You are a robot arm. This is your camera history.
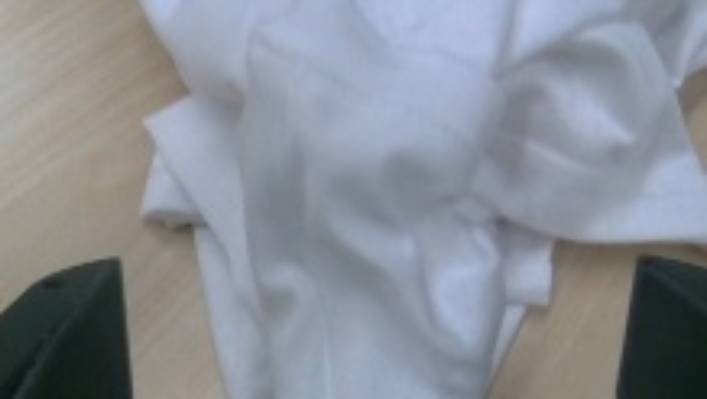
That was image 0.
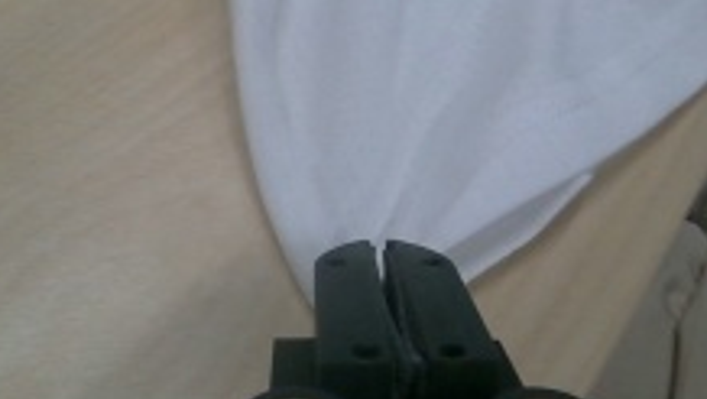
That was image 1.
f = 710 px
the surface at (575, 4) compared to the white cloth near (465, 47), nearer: The white cloth near (465, 47).
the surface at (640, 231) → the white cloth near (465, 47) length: 52 millimetres.
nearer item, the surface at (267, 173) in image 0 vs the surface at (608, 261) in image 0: The surface at (267, 173) in image 0.
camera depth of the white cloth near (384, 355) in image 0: 112 millimetres.
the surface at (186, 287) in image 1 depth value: 113 millimetres.
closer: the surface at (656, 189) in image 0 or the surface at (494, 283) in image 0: The surface at (494, 283) in image 0.
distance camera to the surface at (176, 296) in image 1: 111 millimetres.
